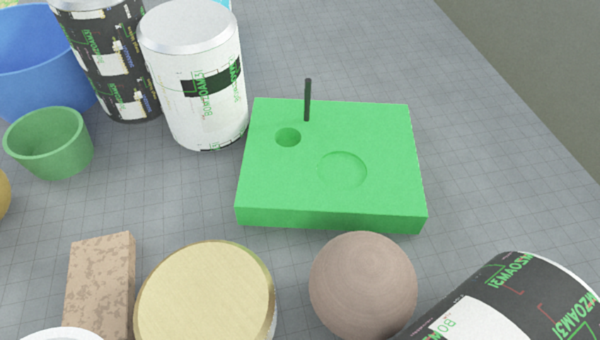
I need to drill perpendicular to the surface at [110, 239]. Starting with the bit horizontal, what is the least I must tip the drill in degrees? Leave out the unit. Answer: 90
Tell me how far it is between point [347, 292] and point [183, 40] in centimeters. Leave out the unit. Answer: 19.9
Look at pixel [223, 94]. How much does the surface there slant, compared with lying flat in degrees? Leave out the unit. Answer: 90
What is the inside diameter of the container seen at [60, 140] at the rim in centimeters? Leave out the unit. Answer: 5.5
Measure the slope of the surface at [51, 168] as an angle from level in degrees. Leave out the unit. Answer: 82
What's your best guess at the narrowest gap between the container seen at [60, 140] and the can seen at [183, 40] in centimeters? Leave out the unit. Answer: 6.6
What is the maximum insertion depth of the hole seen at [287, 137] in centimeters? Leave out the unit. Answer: 1.4
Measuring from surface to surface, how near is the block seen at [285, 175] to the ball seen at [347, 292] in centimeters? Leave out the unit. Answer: 2.4
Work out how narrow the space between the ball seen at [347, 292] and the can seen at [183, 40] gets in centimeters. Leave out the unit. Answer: 14.1
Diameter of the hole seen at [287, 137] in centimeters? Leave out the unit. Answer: 2.4
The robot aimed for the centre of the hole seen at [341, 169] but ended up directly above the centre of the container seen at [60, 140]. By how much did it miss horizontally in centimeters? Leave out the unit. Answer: 24.8
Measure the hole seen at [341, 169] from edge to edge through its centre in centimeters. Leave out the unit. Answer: 4.1
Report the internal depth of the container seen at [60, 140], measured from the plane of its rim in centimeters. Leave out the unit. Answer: 2.8
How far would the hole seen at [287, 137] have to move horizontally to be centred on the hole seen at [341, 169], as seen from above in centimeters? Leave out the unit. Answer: 5.6
